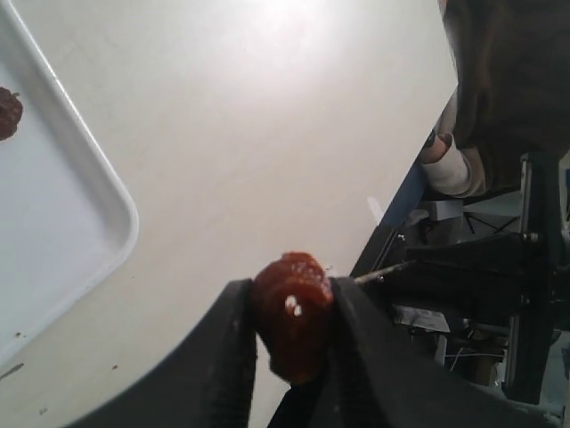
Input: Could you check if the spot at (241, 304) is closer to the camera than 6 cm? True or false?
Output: false
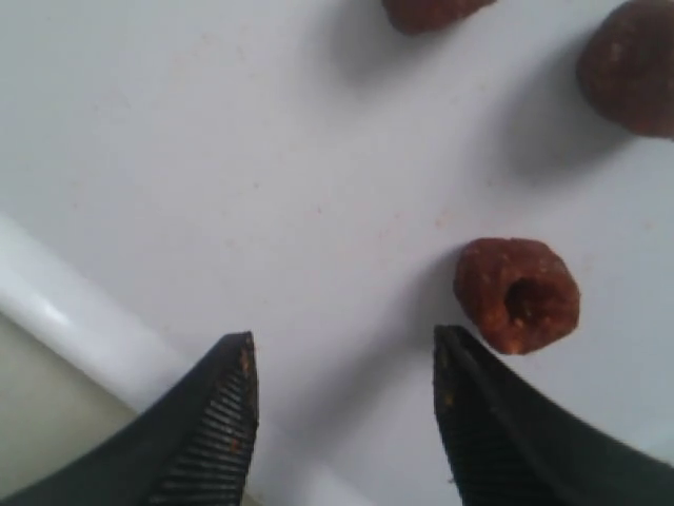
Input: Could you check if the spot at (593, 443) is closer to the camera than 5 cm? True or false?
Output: false
